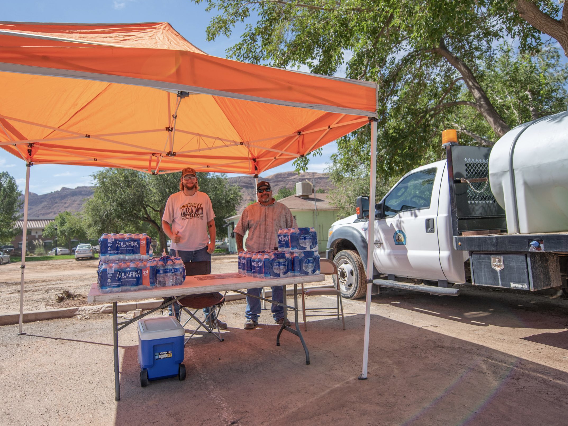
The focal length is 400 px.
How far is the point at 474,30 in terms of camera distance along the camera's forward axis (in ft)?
30.1

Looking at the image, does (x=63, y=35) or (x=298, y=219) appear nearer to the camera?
(x=63, y=35)

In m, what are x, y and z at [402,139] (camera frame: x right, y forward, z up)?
(3.09, 10.44, 1.93)

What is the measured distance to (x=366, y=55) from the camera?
8987mm

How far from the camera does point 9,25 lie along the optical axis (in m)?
3.14

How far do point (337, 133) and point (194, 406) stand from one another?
11.9 feet

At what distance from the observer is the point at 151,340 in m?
3.61

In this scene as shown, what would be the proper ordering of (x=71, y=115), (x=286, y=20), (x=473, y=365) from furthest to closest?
(x=286, y=20) → (x=71, y=115) → (x=473, y=365)

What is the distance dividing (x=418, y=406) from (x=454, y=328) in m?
2.56

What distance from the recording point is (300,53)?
32.9ft

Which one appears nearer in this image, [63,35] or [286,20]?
[63,35]

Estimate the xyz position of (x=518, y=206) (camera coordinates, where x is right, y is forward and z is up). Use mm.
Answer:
(2409, 4164, 70)

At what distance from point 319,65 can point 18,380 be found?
9028mm

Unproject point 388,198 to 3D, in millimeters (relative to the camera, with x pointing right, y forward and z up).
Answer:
(1739, 6677, 252)

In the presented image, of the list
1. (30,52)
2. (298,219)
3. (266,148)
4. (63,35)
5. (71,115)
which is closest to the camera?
(30,52)

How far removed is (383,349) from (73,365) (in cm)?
336

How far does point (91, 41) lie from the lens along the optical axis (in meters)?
3.01

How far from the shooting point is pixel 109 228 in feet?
106

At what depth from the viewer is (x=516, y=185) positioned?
417cm

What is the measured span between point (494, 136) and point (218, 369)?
42.9 feet

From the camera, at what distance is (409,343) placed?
186 inches

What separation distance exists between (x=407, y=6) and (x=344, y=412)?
22.8 feet

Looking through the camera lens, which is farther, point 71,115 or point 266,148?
point 266,148
